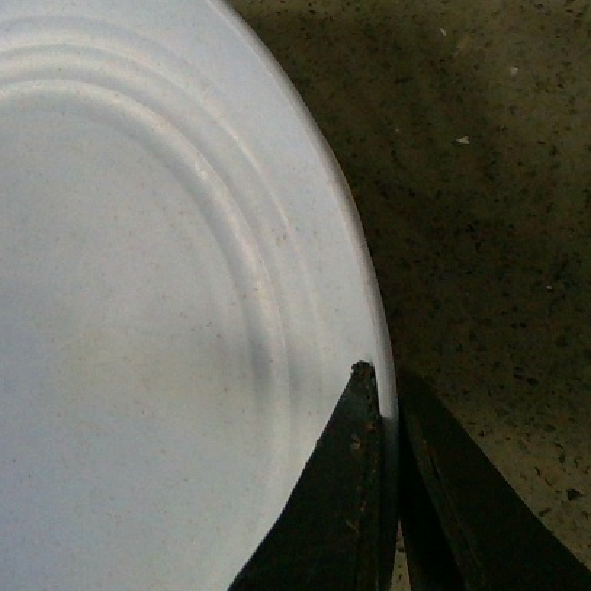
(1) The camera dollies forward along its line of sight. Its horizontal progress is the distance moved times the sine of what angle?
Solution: 24 deg
